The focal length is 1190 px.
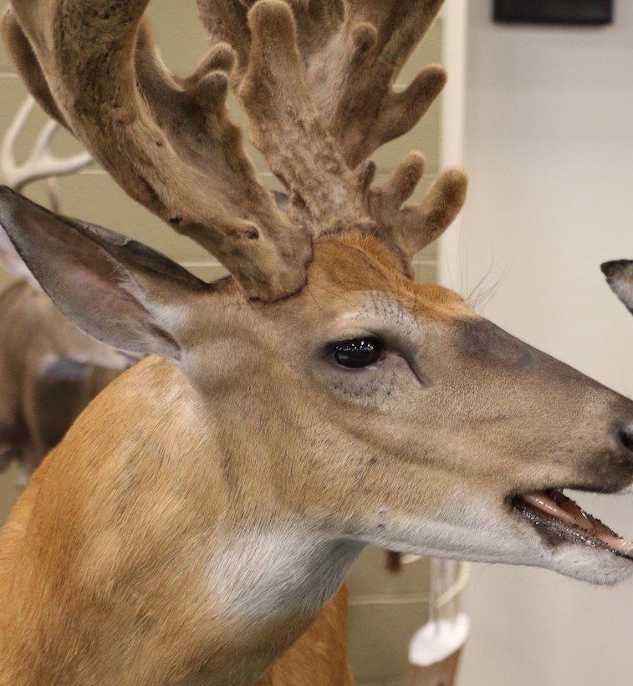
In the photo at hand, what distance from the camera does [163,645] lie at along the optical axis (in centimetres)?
114

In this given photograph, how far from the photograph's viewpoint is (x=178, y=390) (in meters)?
1.18

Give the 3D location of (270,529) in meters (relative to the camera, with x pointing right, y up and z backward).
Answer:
(-0.04, -0.17, -1.10)

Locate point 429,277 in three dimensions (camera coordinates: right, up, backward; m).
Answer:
(0.27, 0.16, -2.88)

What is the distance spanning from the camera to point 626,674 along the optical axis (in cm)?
341

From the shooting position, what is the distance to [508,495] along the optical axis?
1.04 m

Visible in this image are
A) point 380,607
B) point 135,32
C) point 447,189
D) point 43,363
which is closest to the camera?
point 135,32

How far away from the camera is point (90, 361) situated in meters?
2.41

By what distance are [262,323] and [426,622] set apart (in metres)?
2.05

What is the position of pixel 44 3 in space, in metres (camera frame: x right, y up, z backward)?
(-0.23, 0.29, -1.02)

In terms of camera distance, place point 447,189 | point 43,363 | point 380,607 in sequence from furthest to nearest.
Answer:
point 380,607, point 43,363, point 447,189

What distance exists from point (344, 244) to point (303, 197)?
0.21ft

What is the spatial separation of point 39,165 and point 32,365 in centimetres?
42

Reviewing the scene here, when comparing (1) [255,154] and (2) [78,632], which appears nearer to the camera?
(2) [78,632]

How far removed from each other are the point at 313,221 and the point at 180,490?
29 cm

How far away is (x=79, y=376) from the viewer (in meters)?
2.41

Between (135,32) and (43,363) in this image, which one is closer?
(135,32)

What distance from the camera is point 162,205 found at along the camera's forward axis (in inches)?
42.9

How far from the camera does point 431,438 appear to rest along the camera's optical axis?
1.06 meters

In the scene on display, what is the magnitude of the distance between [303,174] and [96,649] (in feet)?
1.69

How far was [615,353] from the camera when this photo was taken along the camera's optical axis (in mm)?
3286

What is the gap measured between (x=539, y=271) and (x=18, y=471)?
146 centimetres
